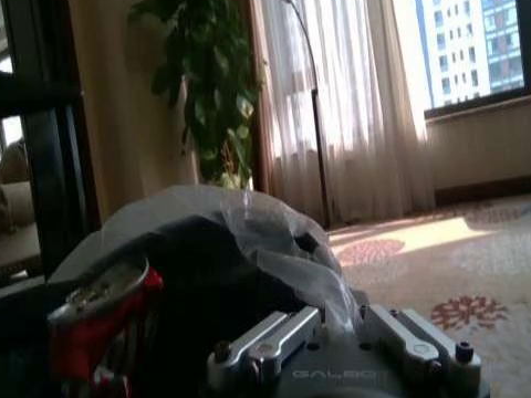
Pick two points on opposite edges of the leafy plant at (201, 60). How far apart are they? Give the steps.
Actual span ≈ 60.4 cm
Edges: (155, 75), (248, 45)
Span in pixels = √((248 − 155)² + (75 − 45)²) = 98 px
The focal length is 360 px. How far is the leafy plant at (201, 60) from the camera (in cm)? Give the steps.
Distance = focal length × actual span / span in pixels = 360 × 60.4 / 98 = 221.9 cm
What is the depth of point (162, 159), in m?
2.479
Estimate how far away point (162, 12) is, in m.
2.308
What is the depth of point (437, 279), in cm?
127.4
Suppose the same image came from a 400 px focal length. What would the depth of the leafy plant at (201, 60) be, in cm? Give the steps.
Distance = focal length × actual span / span in pixels = 400 × 60.4 / 98 = 246.5 cm
